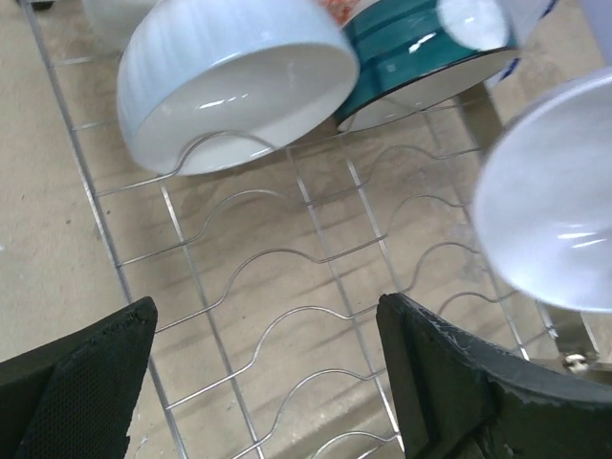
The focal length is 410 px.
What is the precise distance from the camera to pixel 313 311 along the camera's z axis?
29.5 centimetres

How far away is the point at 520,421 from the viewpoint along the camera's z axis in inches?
2.55

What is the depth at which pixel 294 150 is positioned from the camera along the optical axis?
31.8cm

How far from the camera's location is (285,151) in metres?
0.32

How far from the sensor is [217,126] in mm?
243

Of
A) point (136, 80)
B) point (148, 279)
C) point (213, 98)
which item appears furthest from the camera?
point (148, 279)

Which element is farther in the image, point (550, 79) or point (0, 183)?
point (550, 79)

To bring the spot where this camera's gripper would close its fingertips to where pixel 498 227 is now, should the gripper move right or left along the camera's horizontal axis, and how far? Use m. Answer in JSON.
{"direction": "right", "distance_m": 0.096}

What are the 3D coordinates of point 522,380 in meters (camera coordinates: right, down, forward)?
(0.039, 0.027, 0.075)

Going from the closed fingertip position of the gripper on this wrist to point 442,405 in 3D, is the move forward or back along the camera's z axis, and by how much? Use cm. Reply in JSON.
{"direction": "back", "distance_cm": 5.0}

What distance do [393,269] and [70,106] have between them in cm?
25.8

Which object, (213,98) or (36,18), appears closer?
(213,98)

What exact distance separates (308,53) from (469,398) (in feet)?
0.50

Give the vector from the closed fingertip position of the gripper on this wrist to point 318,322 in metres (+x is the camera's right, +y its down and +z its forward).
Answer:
(0.021, 0.041, 0.147)

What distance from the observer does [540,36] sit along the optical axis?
1.612 feet

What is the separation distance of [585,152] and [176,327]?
0.23m

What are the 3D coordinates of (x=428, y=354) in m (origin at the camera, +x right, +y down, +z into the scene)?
(0.032, 0.032, 0.106)

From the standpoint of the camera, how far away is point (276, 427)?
0.875 feet

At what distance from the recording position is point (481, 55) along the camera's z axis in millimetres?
209

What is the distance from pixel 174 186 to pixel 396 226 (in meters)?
0.18

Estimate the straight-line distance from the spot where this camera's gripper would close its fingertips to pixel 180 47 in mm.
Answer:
100

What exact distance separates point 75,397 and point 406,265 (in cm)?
28.2

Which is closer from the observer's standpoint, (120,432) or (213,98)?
(120,432)

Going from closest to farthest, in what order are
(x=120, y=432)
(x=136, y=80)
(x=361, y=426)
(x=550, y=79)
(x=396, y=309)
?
(x=120, y=432), (x=396, y=309), (x=136, y=80), (x=361, y=426), (x=550, y=79)

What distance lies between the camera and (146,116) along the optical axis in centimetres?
16.1

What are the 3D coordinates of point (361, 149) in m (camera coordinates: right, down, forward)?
(0.046, -0.066, 0.345)

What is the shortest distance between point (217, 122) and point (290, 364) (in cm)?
16.5
